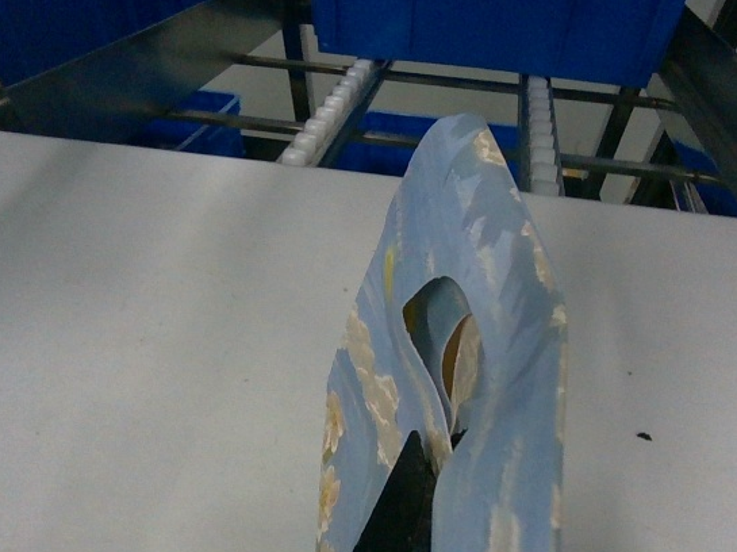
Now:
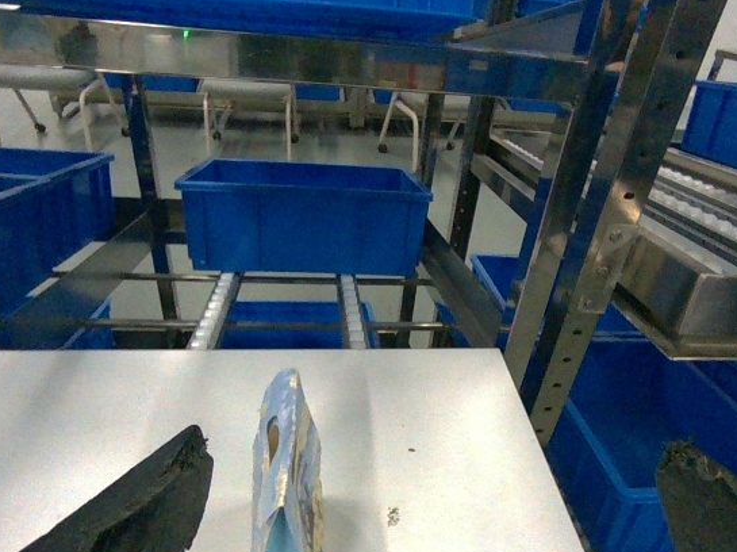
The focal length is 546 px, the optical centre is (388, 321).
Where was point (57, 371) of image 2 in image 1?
[49, 172]
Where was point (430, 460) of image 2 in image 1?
[689, 474]
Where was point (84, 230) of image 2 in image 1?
out of view
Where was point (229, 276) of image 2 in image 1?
[365, 64]
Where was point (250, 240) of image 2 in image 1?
[401, 8]
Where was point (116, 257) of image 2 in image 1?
[227, 31]
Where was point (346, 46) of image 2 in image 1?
out of view
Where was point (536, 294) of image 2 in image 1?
out of view
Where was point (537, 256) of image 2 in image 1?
out of view
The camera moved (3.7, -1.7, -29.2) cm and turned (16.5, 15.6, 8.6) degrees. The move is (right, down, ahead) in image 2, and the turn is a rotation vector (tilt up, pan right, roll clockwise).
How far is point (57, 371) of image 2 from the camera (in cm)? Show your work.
Match in image 1: (49, 172)
Lens distortion: small
With the camera's turn undone = (49, 172) rotated by (-16.5, -15.6, -8.6) degrees = (-204, 393)
Disparity in x = -204 - 57 = -261 px
Pixels from centre = -204 - 388 = -592 px
Depth = (focal length · move right - pixels from centre · move ahead) / disparity = (546 · 3.7 - (-592) · (-29.2)) / (-261) = (2020.2 - 17286.4) / (-261) = -15266.2 / (-261) = 58.5 cm
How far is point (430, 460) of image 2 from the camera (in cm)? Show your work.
Match in image 1: (689, 474)
Lens distortion: small
With the camera's turn undone = (689, 474) rotated by (-16.5, -15.6, -8.6) degrees = (569, 595)
Disparity in x = 569 - 430 = 139 px
Pixels from centre = 569 - 388 = 181 px
Depth = (focal length · move right - pixels from centre · move ahead) / disparity = (546 · 3.7 - 181 · (-29.2)) / 139 = (2020.2 - (-5285.2)) / 139 = 7305.4 / 139 = 52.6 cm
